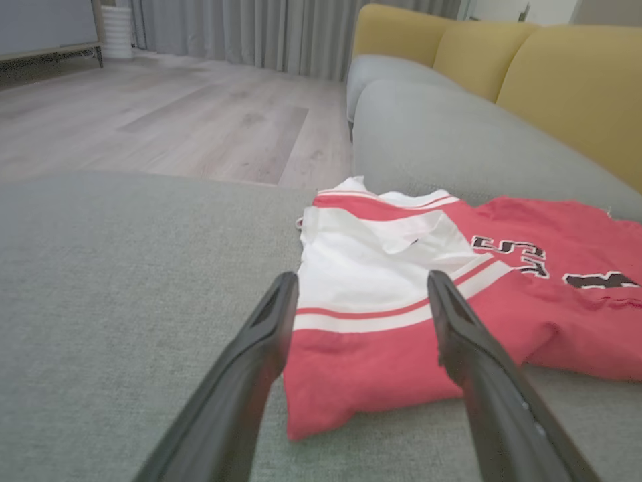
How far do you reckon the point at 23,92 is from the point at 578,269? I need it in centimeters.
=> roughly 238.6 centimeters
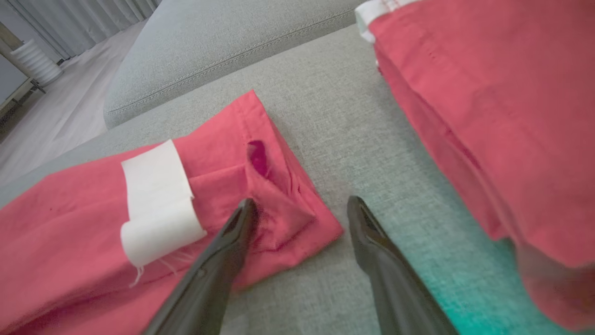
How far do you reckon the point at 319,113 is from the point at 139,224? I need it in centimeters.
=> roughly 10.9 centimeters
